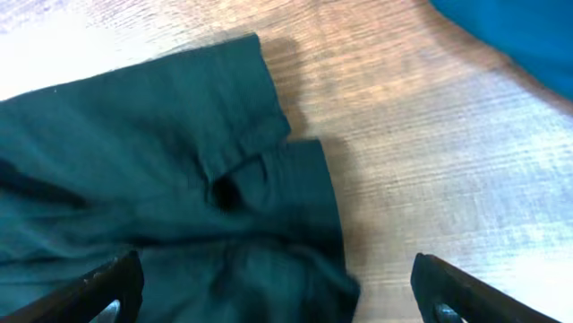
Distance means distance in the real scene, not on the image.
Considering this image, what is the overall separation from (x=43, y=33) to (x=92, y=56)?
36mm

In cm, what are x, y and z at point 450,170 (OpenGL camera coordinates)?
(6.8, -0.4, -11.7)

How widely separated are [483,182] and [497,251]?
28 mm

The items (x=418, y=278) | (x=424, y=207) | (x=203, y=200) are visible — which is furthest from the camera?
(x=203, y=200)

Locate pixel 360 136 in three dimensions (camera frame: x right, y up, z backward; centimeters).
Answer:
(3.3, 1.0, -12.5)

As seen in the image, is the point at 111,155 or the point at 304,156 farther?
the point at 111,155

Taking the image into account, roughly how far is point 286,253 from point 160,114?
0.092m

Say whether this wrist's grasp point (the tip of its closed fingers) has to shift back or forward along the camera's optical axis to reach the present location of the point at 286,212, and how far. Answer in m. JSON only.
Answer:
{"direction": "forward", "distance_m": 0.040}

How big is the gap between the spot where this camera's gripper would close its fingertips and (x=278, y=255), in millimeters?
44

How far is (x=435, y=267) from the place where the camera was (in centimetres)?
8.3

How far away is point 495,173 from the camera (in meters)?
0.113

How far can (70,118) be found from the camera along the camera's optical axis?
0.156m

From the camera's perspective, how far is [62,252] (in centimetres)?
17.2

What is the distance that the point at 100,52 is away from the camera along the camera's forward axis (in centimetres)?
15.4

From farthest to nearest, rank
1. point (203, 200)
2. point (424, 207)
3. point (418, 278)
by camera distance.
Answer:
point (203, 200) > point (424, 207) > point (418, 278)

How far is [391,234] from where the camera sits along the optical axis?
0.125 meters

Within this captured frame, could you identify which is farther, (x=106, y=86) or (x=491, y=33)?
(x=106, y=86)

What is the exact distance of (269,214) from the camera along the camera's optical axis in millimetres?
138

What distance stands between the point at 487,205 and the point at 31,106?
234 millimetres

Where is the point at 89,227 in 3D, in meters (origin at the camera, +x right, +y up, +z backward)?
(-0.112, -0.038, -0.166)

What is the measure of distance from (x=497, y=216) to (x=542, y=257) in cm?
2.2

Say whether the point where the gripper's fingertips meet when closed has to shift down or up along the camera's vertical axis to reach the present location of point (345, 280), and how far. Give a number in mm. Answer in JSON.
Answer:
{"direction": "down", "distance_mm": 20}

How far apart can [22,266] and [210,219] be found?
138 mm

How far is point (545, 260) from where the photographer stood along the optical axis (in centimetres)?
11.2

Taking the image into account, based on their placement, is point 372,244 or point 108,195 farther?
point 108,195

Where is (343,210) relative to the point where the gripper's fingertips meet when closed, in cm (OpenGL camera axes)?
(2.7, 1.3, -3.4)

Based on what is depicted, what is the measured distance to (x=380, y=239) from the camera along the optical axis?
12.6cm
